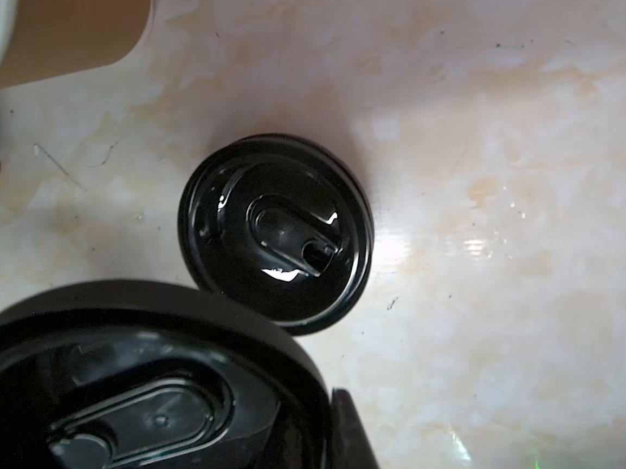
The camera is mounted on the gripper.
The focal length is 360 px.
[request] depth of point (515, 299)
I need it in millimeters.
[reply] Roughly 201 millimeters
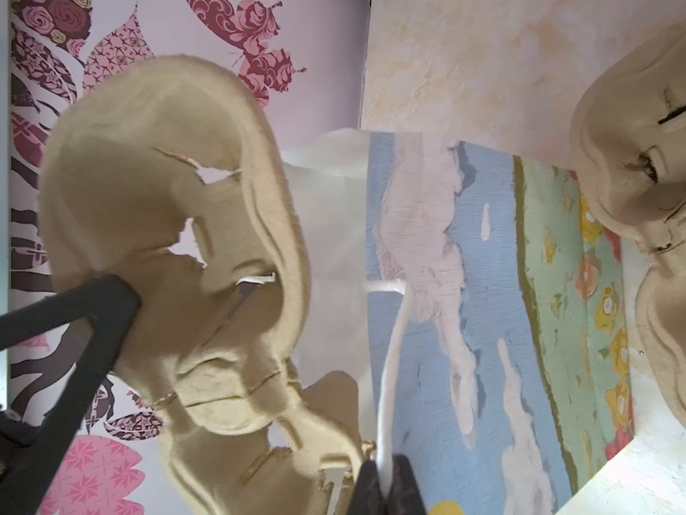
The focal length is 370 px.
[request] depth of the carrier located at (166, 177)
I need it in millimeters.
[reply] Roughly 167 millimeters
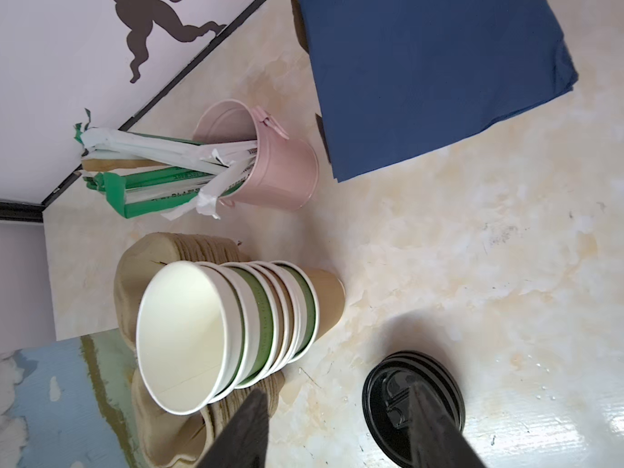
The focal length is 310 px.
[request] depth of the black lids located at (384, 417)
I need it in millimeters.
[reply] Roughly 300 millimeters
